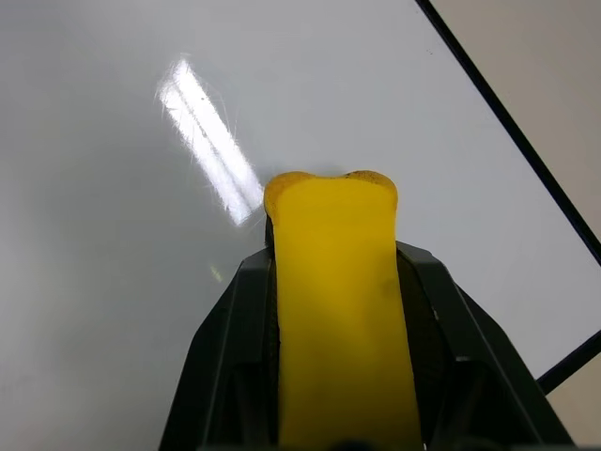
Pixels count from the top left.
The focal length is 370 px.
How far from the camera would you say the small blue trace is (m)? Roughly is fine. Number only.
not visible

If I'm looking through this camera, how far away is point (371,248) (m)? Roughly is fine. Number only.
0.08

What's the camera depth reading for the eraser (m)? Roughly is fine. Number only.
0.08

